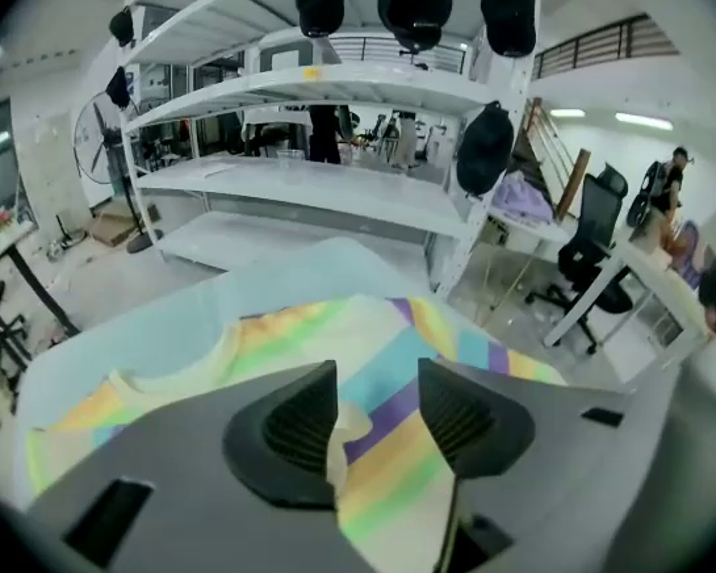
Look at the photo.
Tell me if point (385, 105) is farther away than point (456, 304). No.
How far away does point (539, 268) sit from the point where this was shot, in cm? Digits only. 118.4
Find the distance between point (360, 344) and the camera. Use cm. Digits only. 18.3
